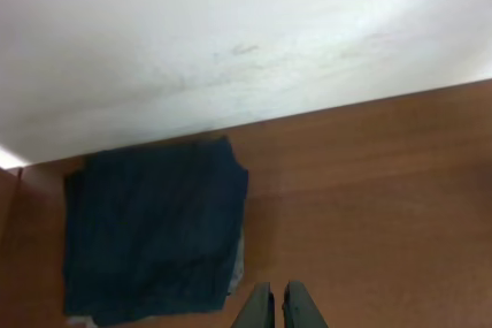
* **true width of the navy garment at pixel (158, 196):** 266mm.
